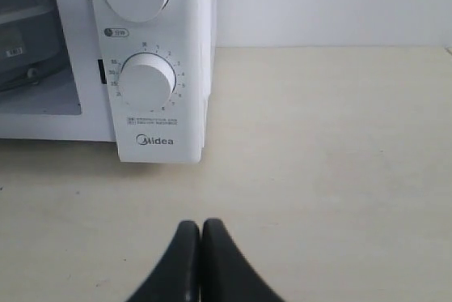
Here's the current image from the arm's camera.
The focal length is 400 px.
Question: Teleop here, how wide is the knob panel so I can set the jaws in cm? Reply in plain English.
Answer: I'd say 4.5 cm.

